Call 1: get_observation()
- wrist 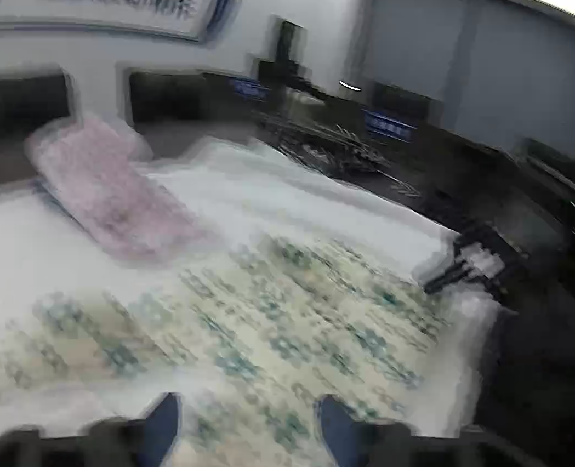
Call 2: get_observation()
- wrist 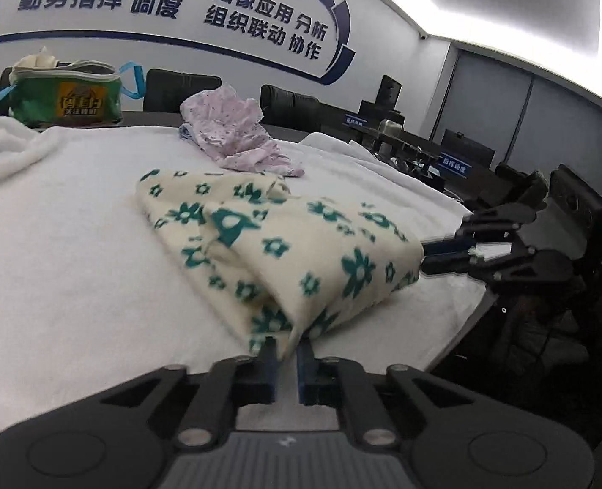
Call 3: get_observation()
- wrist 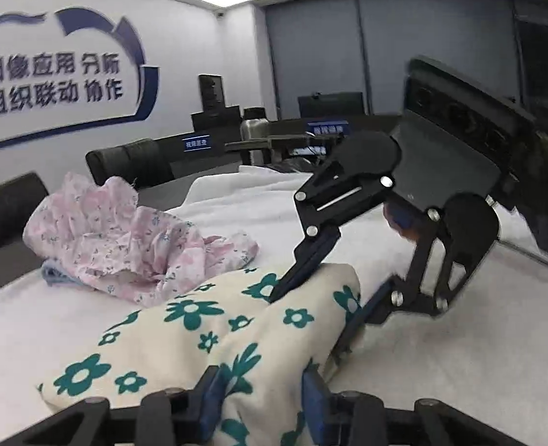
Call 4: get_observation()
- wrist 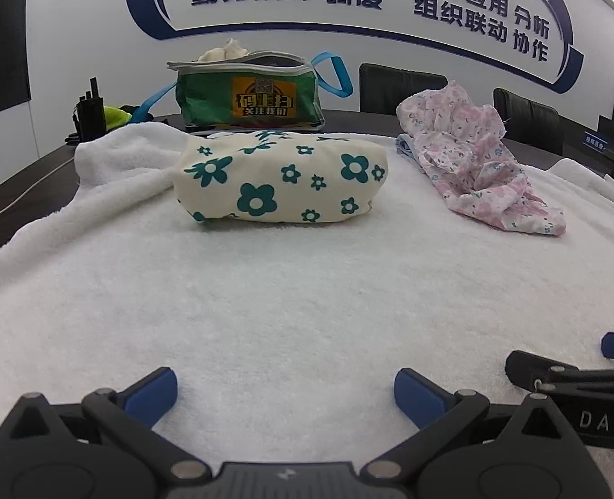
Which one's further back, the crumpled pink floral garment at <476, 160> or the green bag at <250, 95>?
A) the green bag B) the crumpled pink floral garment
A)
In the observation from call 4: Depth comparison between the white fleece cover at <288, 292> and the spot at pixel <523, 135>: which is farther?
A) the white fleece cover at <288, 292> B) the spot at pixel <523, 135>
B)
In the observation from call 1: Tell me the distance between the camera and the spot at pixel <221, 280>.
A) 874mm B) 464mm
B)
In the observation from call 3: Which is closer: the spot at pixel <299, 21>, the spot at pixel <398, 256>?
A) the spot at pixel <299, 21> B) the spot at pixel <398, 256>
B)
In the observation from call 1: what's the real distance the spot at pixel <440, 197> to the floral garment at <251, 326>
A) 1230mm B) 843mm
B)
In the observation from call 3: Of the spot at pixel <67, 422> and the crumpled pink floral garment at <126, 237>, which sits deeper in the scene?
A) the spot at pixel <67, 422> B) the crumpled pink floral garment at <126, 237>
B)
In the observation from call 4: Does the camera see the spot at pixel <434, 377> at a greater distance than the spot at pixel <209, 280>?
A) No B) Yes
A)
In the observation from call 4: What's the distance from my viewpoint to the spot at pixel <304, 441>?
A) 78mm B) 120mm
B)
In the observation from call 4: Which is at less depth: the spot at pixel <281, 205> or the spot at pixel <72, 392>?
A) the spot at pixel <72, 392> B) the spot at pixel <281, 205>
A)
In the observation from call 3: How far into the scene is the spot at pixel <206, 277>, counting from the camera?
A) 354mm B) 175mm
A)
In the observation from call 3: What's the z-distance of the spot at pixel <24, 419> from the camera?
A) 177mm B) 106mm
A)
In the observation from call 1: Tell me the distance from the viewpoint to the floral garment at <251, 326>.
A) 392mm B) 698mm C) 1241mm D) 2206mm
A)
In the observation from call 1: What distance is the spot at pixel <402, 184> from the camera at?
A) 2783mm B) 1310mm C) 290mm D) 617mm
B)
